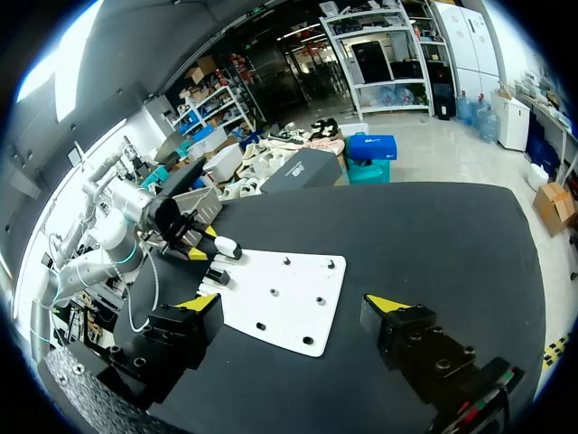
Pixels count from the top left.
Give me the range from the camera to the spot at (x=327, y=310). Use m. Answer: 0.245 meters.
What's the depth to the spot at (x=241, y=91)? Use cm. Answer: The spot at (x=241, y=91) sits about 279.1 centimeters away.
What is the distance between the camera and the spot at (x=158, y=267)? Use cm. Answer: It's roughly 54.2 centimeters from the lens.
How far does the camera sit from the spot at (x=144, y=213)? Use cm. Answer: Somewhere near 32.9 centimeters.
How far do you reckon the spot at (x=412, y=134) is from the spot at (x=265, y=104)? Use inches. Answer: Around 116.3 inches.
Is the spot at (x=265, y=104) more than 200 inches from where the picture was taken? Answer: No
